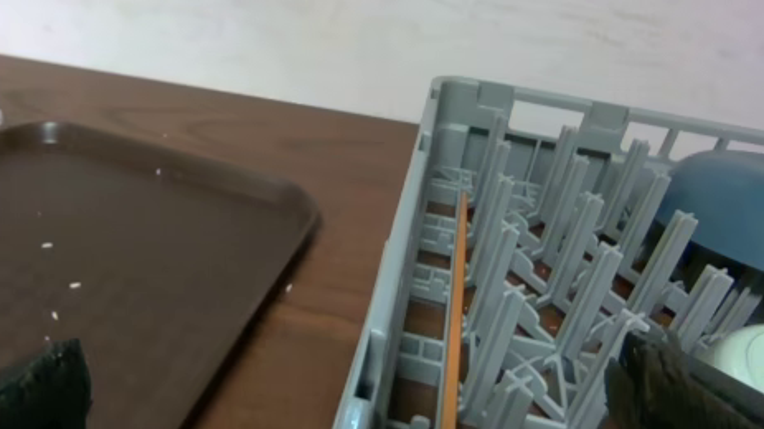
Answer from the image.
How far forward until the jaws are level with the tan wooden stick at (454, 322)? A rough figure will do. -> 7 in.
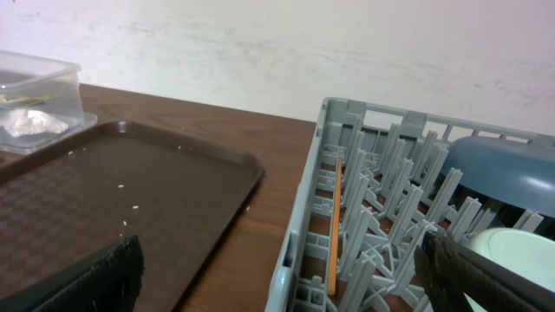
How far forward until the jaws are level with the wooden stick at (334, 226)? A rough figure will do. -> 7 in.
